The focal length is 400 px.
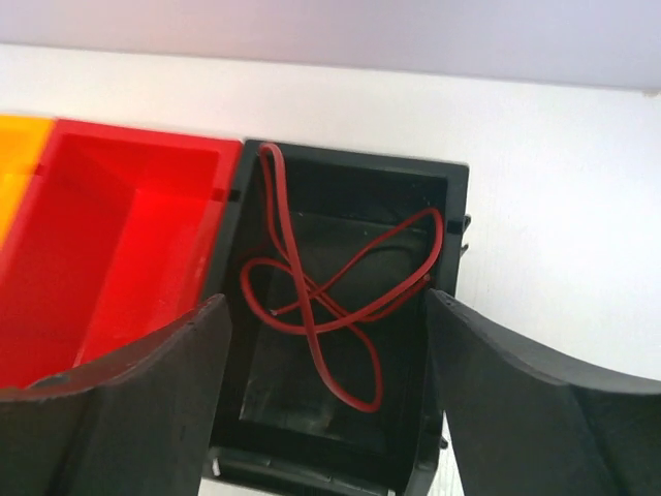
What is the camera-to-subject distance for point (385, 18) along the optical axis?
27.6cm

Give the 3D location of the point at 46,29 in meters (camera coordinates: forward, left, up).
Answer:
(0.354, 0.250, 0.197)

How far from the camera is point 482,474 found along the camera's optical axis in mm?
96

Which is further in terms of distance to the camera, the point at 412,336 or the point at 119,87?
the point at 119,87

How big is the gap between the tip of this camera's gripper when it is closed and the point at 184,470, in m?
0.07

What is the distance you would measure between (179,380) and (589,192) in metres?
0.30

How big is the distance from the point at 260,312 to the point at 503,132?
0.23 meters

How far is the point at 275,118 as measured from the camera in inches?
12.78

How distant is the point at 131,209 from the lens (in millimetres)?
304

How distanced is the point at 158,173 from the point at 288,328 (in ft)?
0.44

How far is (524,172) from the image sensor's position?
0.29m

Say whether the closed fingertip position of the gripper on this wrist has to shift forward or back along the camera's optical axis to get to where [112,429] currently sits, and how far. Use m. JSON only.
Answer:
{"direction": "back", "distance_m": 0.081}

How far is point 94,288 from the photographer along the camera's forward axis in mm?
280

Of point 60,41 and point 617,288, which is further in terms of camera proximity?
point 60,41

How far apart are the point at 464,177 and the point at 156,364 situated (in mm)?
172

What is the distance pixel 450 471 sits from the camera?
0.782ft

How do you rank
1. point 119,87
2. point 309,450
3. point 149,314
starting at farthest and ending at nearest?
point 119,87 > point 149,314 > point 309,450

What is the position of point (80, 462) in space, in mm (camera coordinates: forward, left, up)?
(61, 38, -32)

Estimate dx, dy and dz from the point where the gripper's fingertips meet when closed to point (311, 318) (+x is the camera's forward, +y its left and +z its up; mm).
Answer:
(109, 11, -25)

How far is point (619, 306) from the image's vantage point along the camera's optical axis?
26.1cm

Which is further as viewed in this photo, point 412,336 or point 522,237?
point 522,237

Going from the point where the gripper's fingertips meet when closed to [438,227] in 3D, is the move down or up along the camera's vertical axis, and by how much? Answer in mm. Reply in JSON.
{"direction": "up", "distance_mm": 30}

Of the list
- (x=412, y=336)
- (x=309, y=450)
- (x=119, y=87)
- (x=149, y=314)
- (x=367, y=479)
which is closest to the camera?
(x=367, y=479)

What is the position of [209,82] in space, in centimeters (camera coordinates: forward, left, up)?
(34.0, 10.3, 14.5)

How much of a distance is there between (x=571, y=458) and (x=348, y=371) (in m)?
0.20

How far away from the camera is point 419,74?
1.065 feet

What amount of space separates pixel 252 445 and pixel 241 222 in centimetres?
12.2
